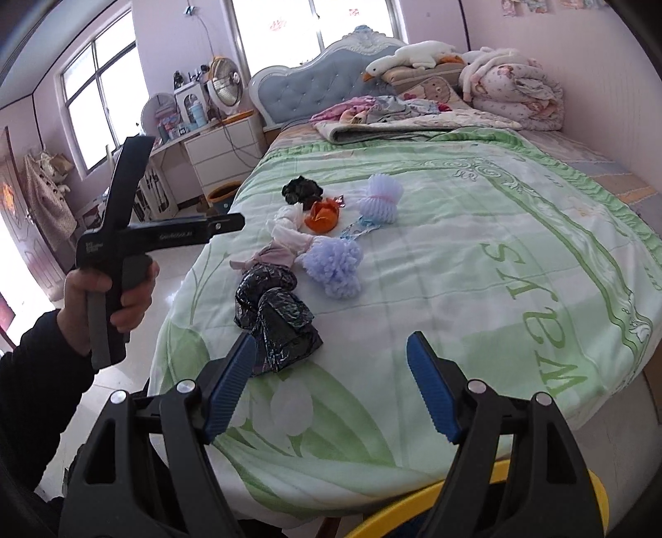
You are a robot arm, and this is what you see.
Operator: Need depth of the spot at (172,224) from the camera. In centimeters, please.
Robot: 17 centimeters
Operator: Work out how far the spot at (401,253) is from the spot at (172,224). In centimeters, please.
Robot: 25 centimeters
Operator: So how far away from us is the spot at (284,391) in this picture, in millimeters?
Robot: 204 millimeters
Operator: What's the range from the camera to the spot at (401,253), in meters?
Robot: 0.31 meters
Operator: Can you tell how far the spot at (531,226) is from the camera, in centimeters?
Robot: 31 centimeters
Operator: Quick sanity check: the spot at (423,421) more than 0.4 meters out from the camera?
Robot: nope
